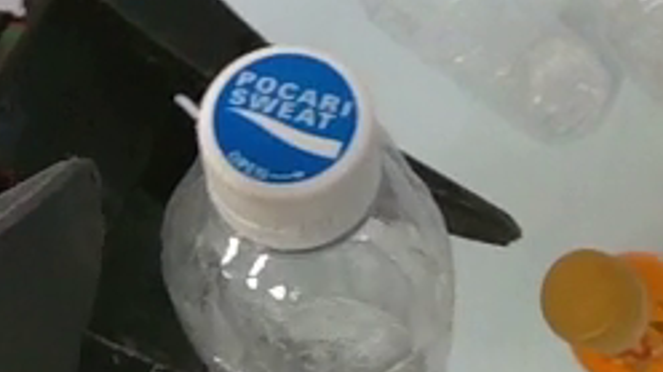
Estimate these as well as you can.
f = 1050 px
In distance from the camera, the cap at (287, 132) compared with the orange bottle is closer.
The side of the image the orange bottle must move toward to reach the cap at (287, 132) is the left.
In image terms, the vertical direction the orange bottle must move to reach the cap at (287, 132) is up.
